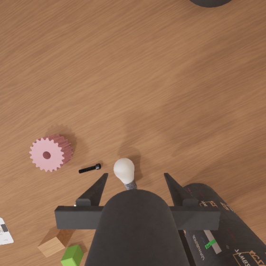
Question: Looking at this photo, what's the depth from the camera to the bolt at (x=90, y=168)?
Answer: 0.187 metres from the camera.

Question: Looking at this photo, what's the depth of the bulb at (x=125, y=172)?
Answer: 0.162 metres from the camera.

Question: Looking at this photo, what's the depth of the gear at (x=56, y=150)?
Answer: 0.168 metres from the camera.

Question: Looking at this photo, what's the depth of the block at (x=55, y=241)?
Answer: 0.195 metres from the camera.

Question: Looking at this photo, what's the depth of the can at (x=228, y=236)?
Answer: 0.108 metres from the camera.

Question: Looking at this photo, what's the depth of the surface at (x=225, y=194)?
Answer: 0.192 metres from the camera.

